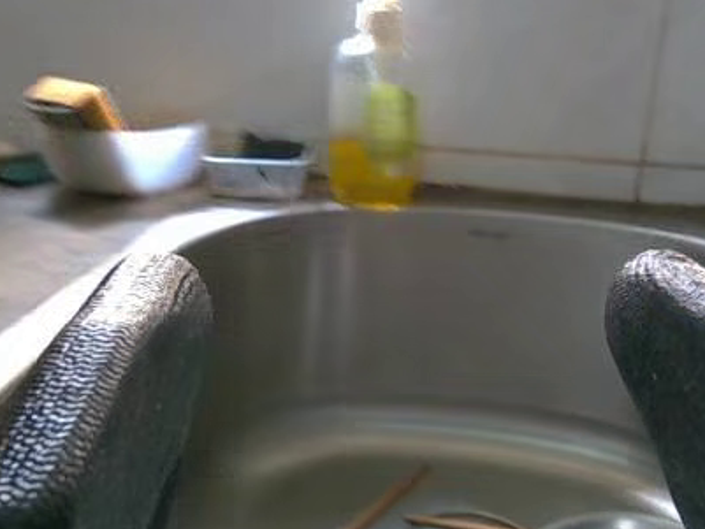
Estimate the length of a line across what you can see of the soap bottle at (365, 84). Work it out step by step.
Actual span ≈ 6.4 cm
Edges: (331, 84), (408, 84)
Span in the image = 408 - 331 = 77 px
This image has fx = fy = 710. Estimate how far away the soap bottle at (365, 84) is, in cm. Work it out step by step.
Depth = focal length · actual span / span in the image = 710 · 6.4 / 77 = 59.0 cm
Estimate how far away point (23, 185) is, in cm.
59.2
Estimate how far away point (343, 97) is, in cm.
56.3
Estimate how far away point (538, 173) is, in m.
0.60
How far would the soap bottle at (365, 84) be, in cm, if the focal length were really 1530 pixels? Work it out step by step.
Depth = focal length · actual span / span in the image = 1530 · 6.4 / 77 = 127.2 cm
